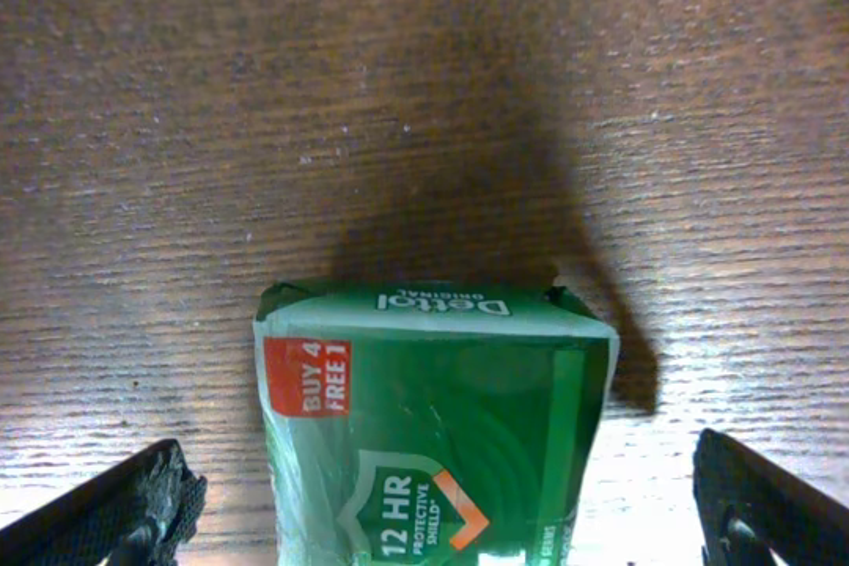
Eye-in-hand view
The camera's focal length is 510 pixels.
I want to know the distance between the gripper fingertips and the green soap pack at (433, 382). Approx. 29 mm.
